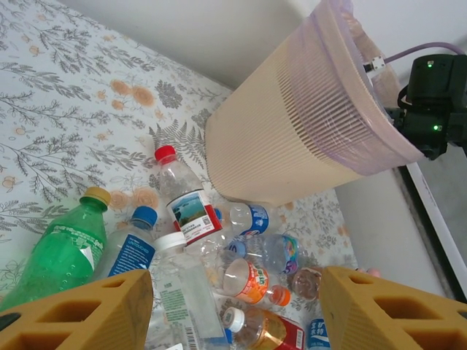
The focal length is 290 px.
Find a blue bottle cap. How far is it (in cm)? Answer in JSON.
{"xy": [147, 214], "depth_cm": 36.9}
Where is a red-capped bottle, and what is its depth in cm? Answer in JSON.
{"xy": [190, 209], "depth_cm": 39.6}
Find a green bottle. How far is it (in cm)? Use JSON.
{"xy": [66, 255], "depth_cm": 27.2}
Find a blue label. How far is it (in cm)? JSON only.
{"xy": [136, 253], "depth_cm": 32.0}
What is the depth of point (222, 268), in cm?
44.6
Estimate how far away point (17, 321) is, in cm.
6.2
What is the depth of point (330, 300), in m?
0.085
